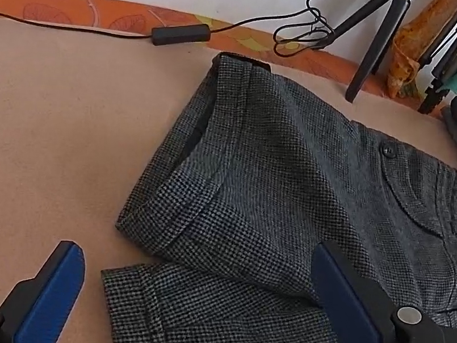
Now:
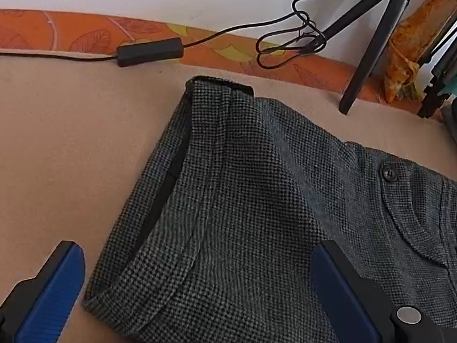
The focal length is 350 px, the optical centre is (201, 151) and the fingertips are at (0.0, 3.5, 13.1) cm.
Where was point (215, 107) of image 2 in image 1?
[237, 78]
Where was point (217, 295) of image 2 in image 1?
[238, 216]
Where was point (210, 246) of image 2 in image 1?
[231, 183]
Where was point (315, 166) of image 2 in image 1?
[322, 134]
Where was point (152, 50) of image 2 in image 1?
[183, 33]
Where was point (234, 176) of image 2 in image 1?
[252, 133]
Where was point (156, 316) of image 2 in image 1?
[184, 231]
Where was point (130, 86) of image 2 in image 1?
[163, 61]
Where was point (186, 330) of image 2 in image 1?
[209, 247]
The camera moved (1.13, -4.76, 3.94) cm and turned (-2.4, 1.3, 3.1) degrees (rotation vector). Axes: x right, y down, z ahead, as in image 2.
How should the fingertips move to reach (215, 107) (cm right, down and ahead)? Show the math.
Match in image 1: (237, 78)
Lens distortion: small
Without the rotation = (237, 78) rotated by (2.4, -1.3, -3.1) degrees = (225, 61)
Disparity in y = 61 - 107 = -46 px
Pixels from centre = 61 - 151 = -90 px
Depth = (focal length * move down - pixels from centre * move ahead) / disparity = (350 * (-4.76) - (-90) * 3.94) / (-46) = (-1666 - (-354.6)) / (-46) = -1311.4 / (-46) = 28.5 cm
Right of the camera = (x - centre x) * depth / focal length = (215 - 201) * 28.5 / 350 = 1.1 cm
Down from the camera = (y - centre y) * depth / focal length = (107 - 151) * 28.5 / 350 = -3.6 cm
Offset = (right, down, depth) - fingertips = (1.1, -3.6, 28.5) - (0.0, 3.5, 13.1) = (1.1, -7.1, 15.4) cm
Would closing now pinch that exact spot? no
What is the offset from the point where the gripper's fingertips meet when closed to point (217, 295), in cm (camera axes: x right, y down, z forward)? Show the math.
Match in image 1: (238, 216)
Lens distortion: too large to triangulate
Estimated depth ≈ 17.9 cm
Right of the camera ≈ 0.9 cm
Down from the camera ≈ 7.8 cm
Offset = (right, down, depth) - fingertips = (0.9, 7.8, 17.9) - (0.0, 3.5, 13.1) = (0.9, 4.3, 4.8) cm
Would closing now pinch that exact spot? no
